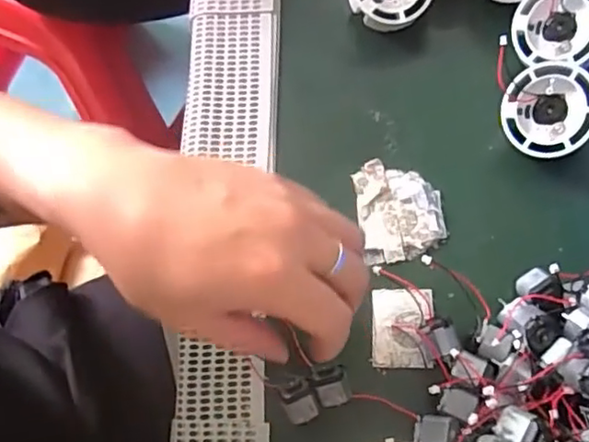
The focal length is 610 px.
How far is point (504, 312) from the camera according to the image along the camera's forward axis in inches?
13.28

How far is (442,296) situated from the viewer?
0.36m

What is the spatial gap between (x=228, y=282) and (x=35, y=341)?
30.4 centimetres

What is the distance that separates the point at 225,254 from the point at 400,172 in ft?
0.57

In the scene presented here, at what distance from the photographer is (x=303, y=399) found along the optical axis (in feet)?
1.07

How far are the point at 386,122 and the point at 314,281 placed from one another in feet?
0.58

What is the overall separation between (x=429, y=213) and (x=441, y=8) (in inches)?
5.84

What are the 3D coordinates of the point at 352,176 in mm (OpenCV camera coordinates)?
(38, -27, 389)

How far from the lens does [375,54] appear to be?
0.42 metres

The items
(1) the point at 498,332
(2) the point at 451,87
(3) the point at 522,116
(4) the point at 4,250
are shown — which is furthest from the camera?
(4) the point at 4,250

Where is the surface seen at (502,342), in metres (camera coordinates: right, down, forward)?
(0.115, 0.067, 0.324)

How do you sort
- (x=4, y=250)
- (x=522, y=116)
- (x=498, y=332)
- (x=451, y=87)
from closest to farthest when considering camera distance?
(x=498, y=332) → (x=522, y=116) → (x=451, y=87) → (x=4, y=250)

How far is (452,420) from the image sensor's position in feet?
1.03

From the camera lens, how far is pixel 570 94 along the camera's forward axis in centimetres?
35.8

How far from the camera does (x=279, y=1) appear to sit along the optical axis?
0.44 m

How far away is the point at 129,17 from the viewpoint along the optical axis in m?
0.74

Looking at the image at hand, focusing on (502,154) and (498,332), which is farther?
(502,154)

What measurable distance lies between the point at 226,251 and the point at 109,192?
5.5 centimetres

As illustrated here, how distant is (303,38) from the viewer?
0.43 metres

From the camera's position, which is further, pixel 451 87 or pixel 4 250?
pixel 4 250

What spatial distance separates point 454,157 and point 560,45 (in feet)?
0.30

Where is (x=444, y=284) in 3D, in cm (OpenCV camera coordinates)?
(9.0, 3.8, 35.7)

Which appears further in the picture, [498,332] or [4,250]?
[4,250]
